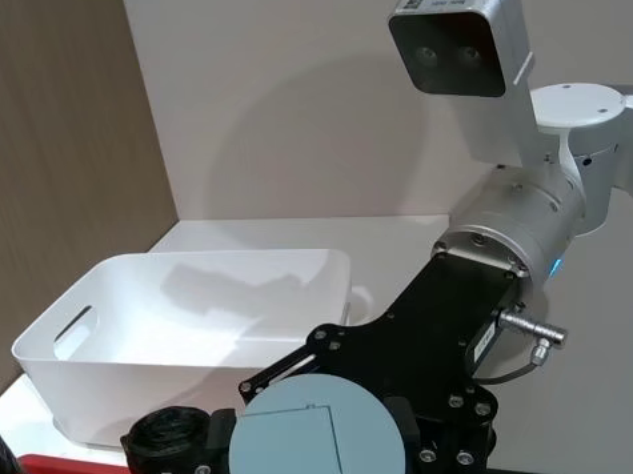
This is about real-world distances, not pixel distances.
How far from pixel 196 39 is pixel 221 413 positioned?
0.762 m

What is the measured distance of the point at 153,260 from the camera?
0.600 meters

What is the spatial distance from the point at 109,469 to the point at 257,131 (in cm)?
60.3

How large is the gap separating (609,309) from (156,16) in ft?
2.894

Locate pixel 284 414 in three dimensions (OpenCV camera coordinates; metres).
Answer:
(-0.010, 0.054, 0.158)

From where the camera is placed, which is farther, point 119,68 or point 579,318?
point 579,318

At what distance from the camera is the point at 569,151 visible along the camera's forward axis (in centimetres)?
29.5

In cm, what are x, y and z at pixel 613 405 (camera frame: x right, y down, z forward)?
(55.2, 31.4, 98.8)

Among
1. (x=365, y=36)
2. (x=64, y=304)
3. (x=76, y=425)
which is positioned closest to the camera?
(x=76, y=425)

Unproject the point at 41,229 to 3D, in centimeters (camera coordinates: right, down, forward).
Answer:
(-34.6, -0.9, 64.4)

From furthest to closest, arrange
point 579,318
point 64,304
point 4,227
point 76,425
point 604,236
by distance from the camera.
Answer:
point 579,318, point 604,236, point 4,227, point 64,304, point 76,425

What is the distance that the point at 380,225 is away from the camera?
872 mm

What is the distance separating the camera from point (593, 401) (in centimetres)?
99.2

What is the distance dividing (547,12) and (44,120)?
0.672 meters

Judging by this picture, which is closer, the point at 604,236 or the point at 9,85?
the point at 9,85

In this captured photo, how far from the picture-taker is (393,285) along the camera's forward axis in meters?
0.708

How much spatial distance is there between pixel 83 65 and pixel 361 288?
1.627 ft

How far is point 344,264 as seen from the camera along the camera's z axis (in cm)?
57.2

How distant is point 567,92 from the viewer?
1.076 feet

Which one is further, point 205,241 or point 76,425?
point 205,241

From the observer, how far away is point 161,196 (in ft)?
3.032

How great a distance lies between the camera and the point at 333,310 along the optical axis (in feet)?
1.940

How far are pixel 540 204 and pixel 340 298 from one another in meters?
0.332
